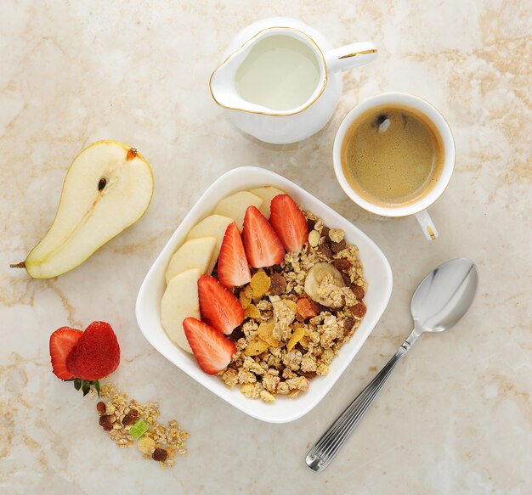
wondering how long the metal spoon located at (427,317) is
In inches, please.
7.2
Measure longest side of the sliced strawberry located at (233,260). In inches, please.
1.6
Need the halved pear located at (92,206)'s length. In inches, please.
4.4
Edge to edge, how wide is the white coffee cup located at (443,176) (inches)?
3.1
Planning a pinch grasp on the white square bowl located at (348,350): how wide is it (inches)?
6.6
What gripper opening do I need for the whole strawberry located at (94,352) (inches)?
1.3
